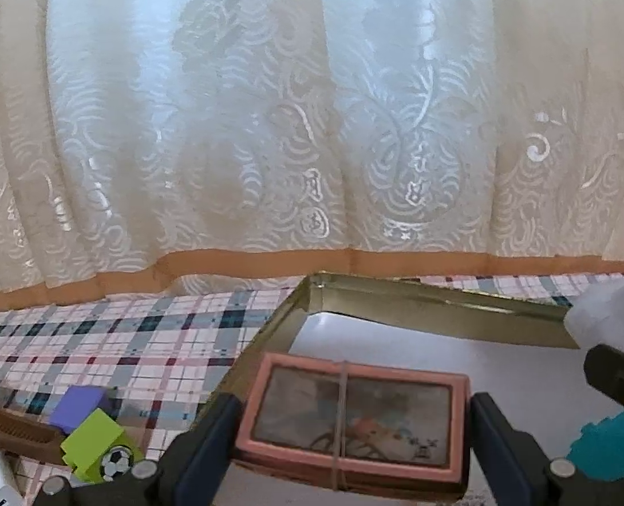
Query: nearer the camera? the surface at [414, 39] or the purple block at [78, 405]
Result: The purple block at [78, 405].
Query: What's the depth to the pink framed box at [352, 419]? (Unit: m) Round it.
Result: Approx. 0.10 meters.
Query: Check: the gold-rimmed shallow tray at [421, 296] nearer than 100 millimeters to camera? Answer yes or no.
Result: No.
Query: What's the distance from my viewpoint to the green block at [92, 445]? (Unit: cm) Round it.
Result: Approx. 15 centimeters.
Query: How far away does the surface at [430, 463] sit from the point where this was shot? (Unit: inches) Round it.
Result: Approx. 3 inches.
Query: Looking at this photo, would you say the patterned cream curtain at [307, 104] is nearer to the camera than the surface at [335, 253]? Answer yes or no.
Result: Yes.
